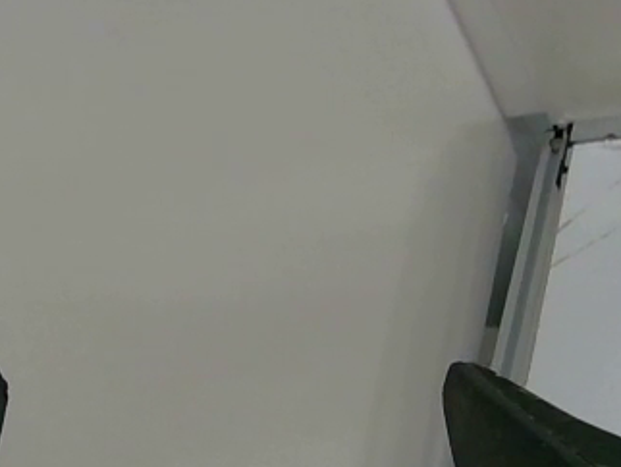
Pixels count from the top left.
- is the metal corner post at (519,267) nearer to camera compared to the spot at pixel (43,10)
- nope
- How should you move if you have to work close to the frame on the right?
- Slowly, without bumping it.
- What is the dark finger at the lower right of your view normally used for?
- Gripping objects.
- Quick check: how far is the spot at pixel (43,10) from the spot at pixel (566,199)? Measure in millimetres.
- 515mm
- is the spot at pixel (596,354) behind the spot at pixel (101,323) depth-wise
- yep
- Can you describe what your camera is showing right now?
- A large, plain off-white surface fills most of the view, with a grey metal-looking frame and a white panel on the right and a dark gripper finger at the lower right.
